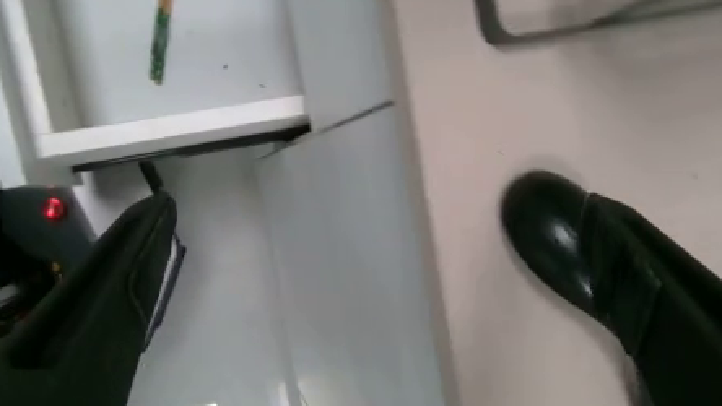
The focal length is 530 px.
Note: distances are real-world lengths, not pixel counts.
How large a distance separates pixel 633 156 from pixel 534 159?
0.051m

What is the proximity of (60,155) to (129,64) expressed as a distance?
6.46 inches

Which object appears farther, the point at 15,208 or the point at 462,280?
the point at 15,208

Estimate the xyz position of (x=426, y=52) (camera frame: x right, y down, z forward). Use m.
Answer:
(0.024, -0.055, 0.198)

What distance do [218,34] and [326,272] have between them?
282mm

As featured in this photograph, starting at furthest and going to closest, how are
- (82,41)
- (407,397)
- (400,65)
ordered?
(82,41) > (407,397) > (400,65)

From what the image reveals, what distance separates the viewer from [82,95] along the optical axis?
537mm

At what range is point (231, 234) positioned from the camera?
92.2cm

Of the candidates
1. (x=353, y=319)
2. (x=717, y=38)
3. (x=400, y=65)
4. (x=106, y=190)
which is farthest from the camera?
(x=106, y=190)

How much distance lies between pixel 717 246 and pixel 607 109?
91mm

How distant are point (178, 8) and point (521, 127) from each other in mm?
459

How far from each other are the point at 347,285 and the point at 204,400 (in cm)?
64.3

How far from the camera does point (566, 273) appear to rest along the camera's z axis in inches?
7.90

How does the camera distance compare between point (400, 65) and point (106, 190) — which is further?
point (106, 190)

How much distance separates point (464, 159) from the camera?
0.204 metres

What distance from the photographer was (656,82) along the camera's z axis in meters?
0.234

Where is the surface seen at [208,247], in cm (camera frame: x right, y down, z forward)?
(-26.6, 7.9, 91.0)

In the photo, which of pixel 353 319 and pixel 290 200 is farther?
pixel 290 200

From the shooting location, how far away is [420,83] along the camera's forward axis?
19.8 centimetres

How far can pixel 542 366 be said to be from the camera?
0.720 ft

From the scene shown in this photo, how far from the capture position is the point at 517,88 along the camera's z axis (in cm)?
21.1

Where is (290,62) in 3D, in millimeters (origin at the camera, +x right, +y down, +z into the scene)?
(-79, -154, 585)

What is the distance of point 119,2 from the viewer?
21.22 inches
